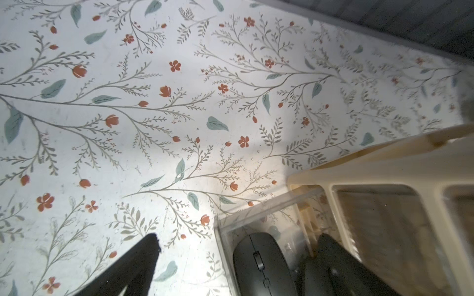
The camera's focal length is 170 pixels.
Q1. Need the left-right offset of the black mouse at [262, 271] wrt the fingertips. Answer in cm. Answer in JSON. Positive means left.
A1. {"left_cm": -2.7}

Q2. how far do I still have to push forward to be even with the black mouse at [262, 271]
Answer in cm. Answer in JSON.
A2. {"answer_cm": 3.7}

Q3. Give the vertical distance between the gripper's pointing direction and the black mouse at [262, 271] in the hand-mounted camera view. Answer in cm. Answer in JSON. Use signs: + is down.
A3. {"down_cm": 9.8}

